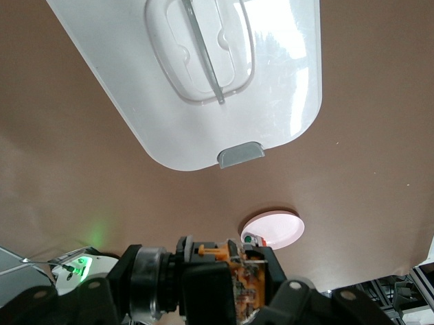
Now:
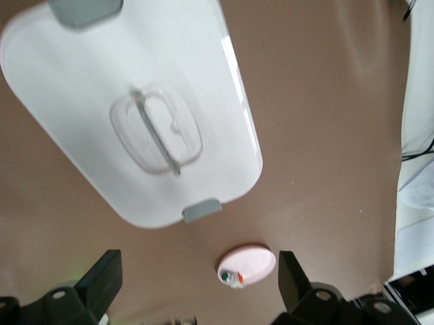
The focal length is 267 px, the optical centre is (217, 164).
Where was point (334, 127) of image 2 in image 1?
[400, 79]
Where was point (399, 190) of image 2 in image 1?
out of view
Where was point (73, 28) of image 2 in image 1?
out of view
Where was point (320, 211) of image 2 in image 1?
[362, 180]
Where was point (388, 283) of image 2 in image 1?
[418, 267]
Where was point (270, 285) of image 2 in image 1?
[294, 254]
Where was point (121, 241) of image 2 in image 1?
[144, 190]
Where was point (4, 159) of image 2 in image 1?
[23, 84]
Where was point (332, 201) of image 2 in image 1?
[377, 170]
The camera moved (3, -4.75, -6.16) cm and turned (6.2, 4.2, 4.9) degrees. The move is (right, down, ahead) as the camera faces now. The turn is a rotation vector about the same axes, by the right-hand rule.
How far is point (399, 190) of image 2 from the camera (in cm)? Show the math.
Match in image 1: out of view, so can't triangulate
Depth ~ 76.8 cm
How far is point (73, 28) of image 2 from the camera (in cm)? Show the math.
Match in image 1: out of view, so can't triangulate
Depth ~ 25.1 cm
